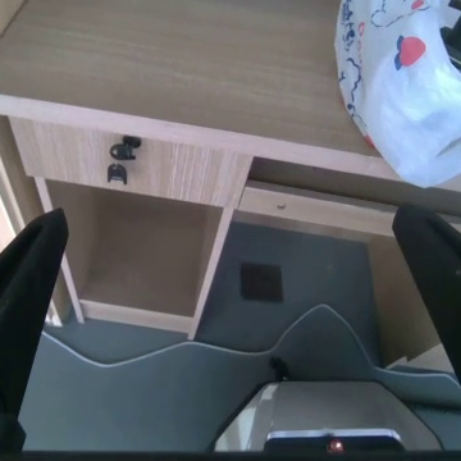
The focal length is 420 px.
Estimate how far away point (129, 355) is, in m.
1.010
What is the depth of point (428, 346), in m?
0.888
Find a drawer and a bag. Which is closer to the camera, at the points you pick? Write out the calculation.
Drawer: at (177, 172), depth ≈ 52.9 cm
Bag: at (418, 109), depth ≈ 37.7 cm
Comparison: 37.7 < 52.9
Closer: bag
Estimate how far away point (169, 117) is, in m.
0.452
